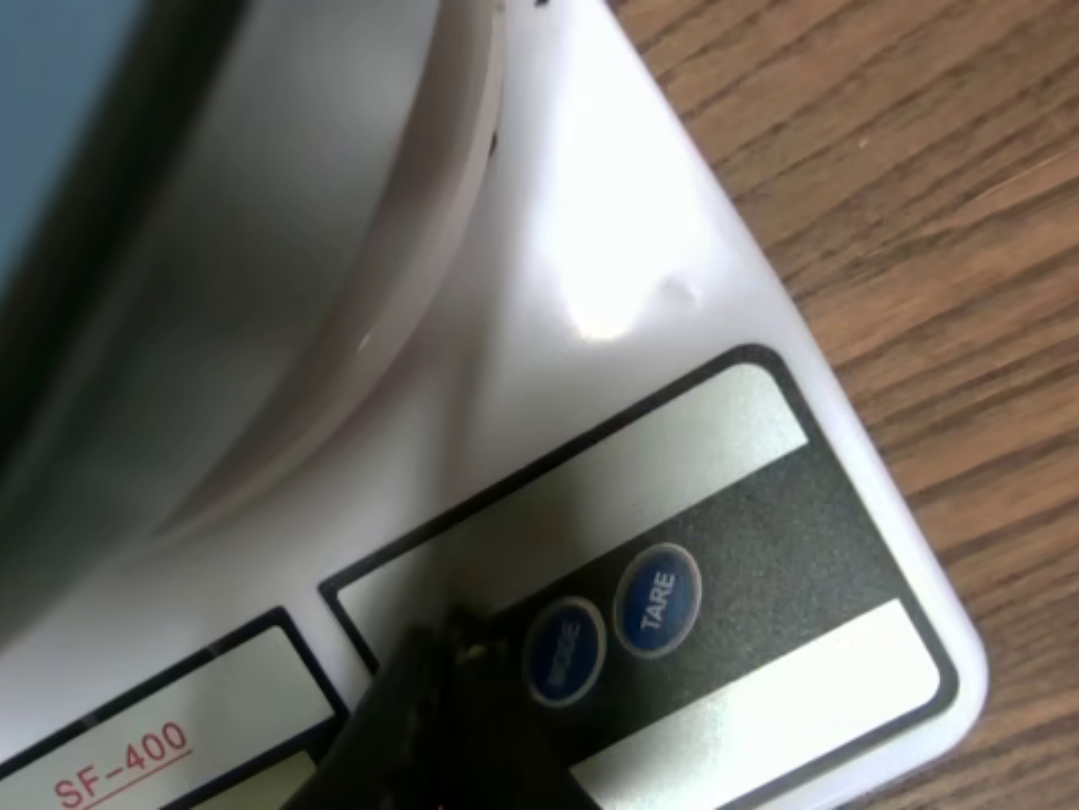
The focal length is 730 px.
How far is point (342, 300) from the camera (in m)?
0.096
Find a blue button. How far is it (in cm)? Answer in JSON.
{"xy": [659, 592], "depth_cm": 9.6}
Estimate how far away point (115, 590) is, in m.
0.102
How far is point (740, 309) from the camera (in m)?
0.093
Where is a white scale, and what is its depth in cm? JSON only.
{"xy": [603, 419], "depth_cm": 9.5}
